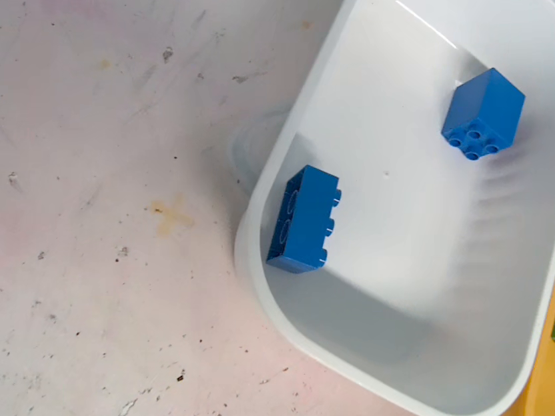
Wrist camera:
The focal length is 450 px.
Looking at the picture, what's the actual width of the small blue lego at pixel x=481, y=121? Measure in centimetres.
It measures about 4.3 centimetres.
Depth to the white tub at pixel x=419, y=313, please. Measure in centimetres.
I'd say 27.6 centimetres.
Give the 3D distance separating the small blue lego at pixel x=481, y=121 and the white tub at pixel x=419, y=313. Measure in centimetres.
It comes to 11.7 centimetres.
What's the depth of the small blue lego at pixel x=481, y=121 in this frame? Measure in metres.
The depth is 0.277 metres.
